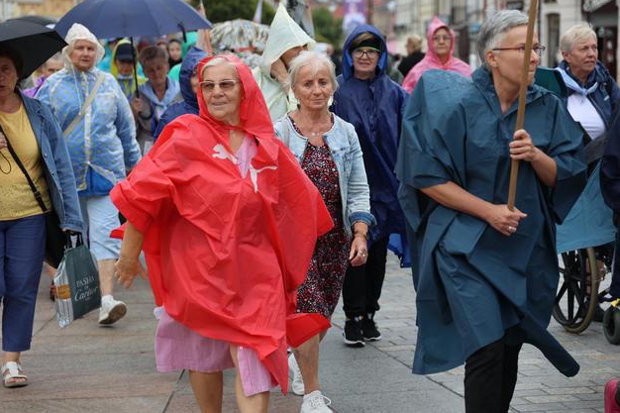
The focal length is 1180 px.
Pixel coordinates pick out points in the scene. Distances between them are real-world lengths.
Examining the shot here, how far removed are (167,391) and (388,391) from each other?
1.21m

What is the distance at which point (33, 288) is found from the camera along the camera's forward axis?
21.9 feet

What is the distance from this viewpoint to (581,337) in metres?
7.99

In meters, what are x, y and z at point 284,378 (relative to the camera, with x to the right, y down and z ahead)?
(-0.11, 0.72, 4.93)

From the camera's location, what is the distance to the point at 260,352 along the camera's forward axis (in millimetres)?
4840

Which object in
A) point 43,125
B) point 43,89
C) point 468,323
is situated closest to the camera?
point 468,323

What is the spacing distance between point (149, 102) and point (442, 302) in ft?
22.0

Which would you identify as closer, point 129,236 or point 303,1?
point 129,236

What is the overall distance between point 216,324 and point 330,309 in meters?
1.44

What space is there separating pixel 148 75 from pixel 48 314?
284cm

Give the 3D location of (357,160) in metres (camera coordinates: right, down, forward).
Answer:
(0.25, -0.24, 6.32)

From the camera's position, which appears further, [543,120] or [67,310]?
[67,310]

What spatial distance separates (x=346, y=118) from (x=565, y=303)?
2.55m

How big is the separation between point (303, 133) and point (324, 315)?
96 centimetres

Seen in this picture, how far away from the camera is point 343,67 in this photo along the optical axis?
769cm

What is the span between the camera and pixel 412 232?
16.4 feet

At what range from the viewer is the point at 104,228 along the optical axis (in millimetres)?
8809

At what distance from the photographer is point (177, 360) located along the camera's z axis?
5.10m

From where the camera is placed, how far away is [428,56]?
12213 mm

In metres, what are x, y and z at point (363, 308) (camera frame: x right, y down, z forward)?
(0.35, 0.66, 7.63)

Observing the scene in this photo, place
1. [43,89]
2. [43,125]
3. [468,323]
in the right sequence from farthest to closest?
[43,89] > [43,125] > [468,323]

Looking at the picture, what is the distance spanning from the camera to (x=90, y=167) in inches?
344

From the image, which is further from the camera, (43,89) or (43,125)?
(43,89)
